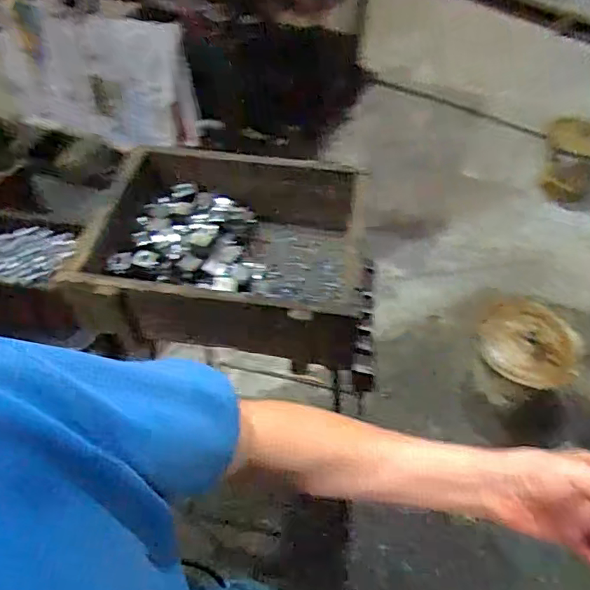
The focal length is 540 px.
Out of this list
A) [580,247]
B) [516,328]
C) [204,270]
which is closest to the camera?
[204,270]

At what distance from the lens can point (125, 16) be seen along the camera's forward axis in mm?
1403

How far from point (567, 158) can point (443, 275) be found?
2.320ft

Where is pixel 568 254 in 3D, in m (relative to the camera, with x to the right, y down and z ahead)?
(0.953, -0.143, 1.869)

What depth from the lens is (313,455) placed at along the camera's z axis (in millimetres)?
427

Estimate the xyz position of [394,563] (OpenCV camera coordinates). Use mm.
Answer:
(234, 629, 1260)

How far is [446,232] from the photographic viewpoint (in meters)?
2.008

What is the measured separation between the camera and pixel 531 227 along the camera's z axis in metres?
1.915

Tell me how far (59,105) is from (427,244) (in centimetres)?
133.6

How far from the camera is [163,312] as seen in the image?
2.353ft

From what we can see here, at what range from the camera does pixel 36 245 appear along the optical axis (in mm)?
1428

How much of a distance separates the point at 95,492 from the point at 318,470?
0.694ft

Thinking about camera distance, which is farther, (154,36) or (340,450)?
(154,36)

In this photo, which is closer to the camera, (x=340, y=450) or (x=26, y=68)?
(x=340, y=450)

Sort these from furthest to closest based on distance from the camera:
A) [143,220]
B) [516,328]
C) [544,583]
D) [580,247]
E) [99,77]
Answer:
[580,247], [99,77], [516,328], [544,583], [143,220]

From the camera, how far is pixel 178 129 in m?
1.588

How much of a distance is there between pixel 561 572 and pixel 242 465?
105.6 cm

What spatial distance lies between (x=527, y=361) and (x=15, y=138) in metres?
1.913

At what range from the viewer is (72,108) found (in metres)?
1.593

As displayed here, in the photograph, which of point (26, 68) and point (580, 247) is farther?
point (580, 247)

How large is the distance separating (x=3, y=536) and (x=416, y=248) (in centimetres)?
194.3

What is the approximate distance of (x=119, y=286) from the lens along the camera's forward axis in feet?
2.283

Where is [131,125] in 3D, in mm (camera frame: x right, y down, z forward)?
(-487, -504, 1596)
